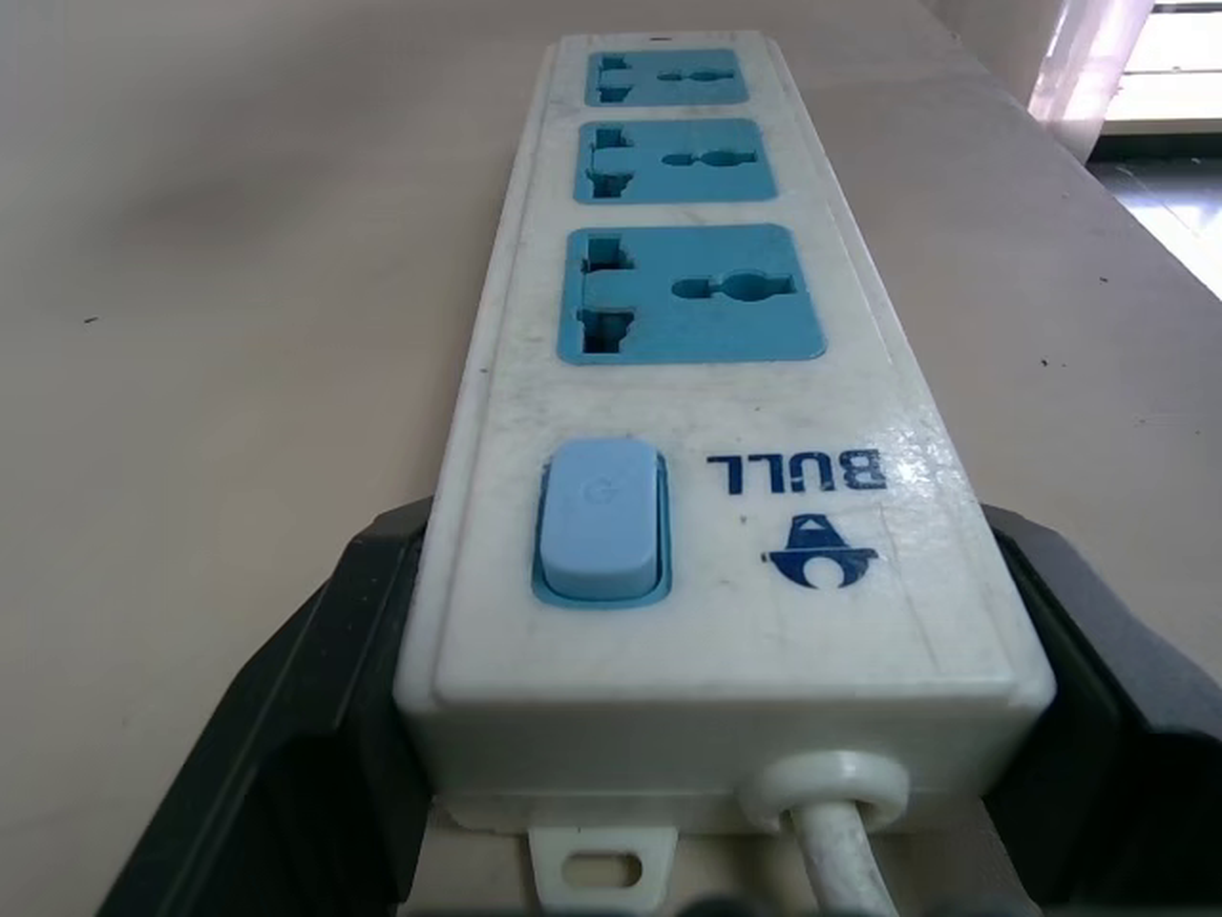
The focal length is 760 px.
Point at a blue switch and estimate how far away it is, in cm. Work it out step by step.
Position in the image: (600, 554)
Edges: (541, 519), (657, 519)
Apparent span = 657 - 541 = 116 px
Physical span: about 1.1 cm
Distance from the camera = focal length * physical span / apparent span = 760 * 1.1 / 116 = 7.2 cm
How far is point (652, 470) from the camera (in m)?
0.07
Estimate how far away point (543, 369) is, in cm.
9.0
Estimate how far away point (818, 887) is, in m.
0.06
